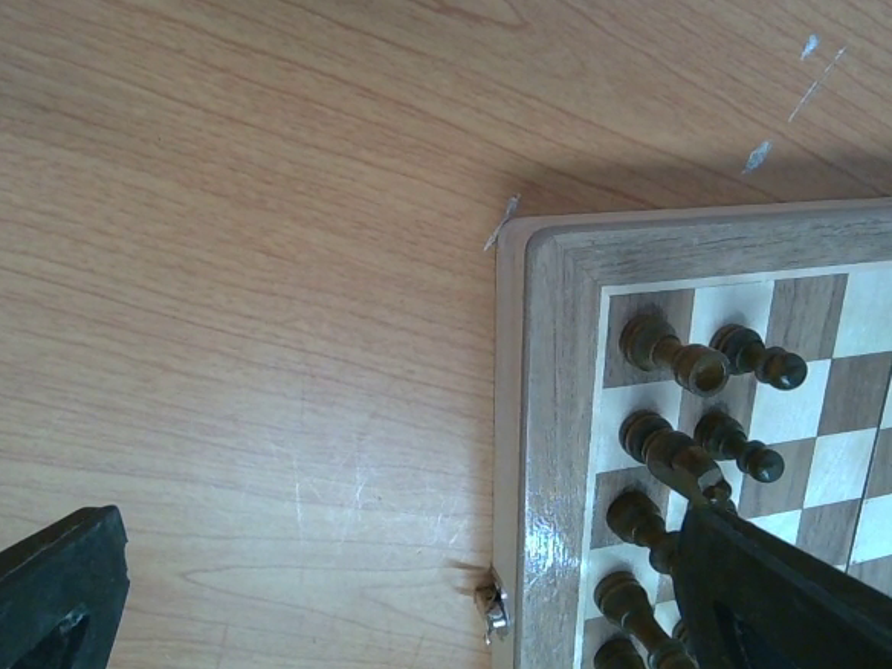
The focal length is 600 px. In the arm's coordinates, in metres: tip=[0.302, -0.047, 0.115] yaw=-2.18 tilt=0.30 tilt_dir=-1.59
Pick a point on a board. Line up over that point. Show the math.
Board: at (791, 272)
Going straight down, the gripper lands at: (321, 356)
Error right in the picture ≈ 0.150 m
Error up in the picture ≈ 0.026 m
Picture right, in the arm's axes = (cos(yaw), sin(yaw)) = (cos(-2.18), sin(-2.18)) = (-0.572, -0.820)
Picture up, in the arm's axes = (-sin(yaw), cos(yaw)) = (0.820, -0.572)
Move = error right · picture right + error up · picture up = 0.150 · (-0.572, -0.820) + 0.026 · (0.820, -0.572) = (-0.064, -0.138) m
Target = tip + move = (0.302, -0.047) + (-0.064, -0.138) = (0.238, -0.185) m
Length of the move = √((-0.064)² + (-0.138)²) = 0.152 m
Lined up before the move (within 0.02 m)? 0.152 ≥ 0.02, so no
